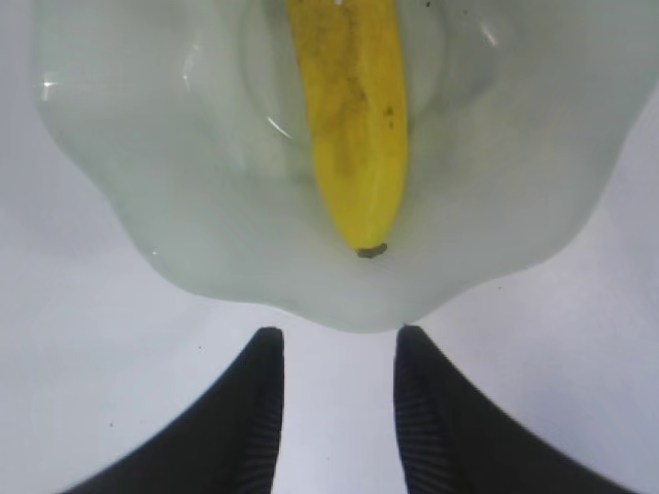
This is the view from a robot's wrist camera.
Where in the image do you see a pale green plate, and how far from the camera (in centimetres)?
(494, 206), 22.8 centimeters
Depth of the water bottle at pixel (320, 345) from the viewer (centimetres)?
I'd need a view that shows the water bottle, and this one doesn't.
